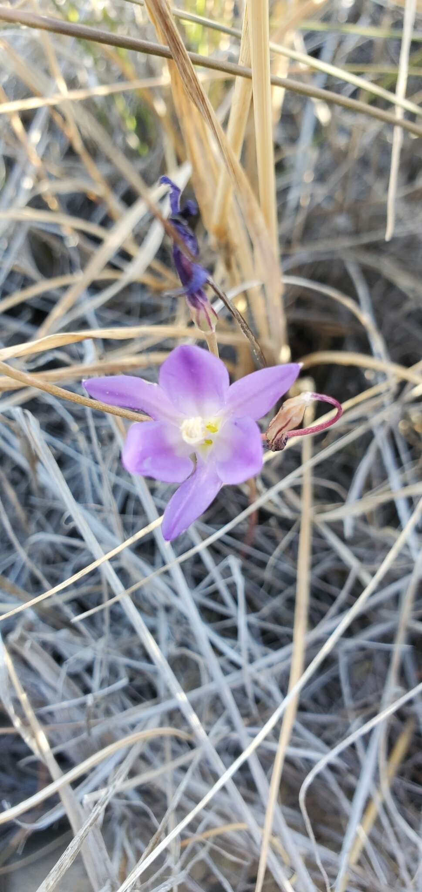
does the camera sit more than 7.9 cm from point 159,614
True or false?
true
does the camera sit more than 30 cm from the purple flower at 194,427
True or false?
false
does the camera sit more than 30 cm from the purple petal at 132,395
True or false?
false
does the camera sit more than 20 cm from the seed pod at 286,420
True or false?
false
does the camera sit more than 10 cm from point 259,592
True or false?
true
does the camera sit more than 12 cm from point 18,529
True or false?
true
